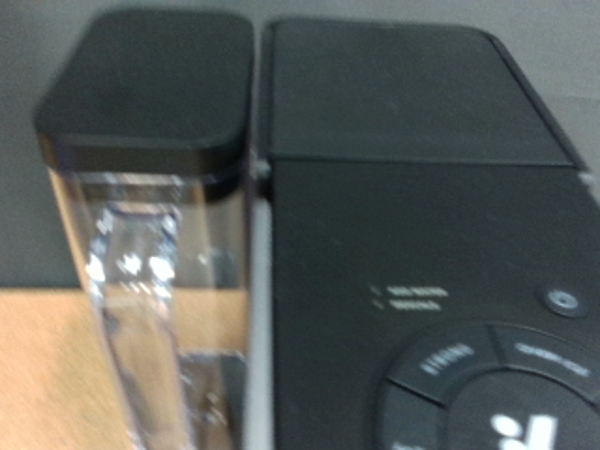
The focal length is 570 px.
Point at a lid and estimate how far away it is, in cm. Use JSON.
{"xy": [149, 98], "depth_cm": 22.5}
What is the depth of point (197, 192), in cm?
21.8
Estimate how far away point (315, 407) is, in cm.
12.7
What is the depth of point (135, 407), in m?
0.232
